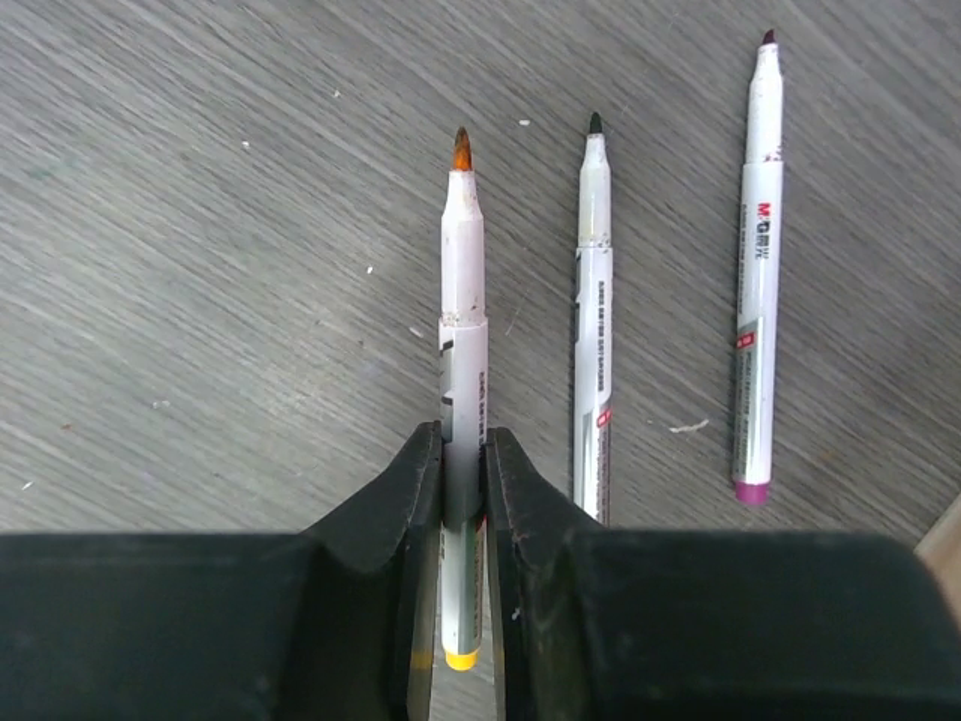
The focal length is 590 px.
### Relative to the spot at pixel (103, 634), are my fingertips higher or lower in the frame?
In the frame, the fingertips appear higher than the spot at pixel (103, 634).

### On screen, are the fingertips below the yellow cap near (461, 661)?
No.

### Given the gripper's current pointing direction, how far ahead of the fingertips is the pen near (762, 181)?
The pen near (762, 181): 5.8 centimetres.

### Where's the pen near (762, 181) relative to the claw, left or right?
Right, no doubt.

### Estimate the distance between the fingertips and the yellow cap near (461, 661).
That's about 5.9 centimetres.

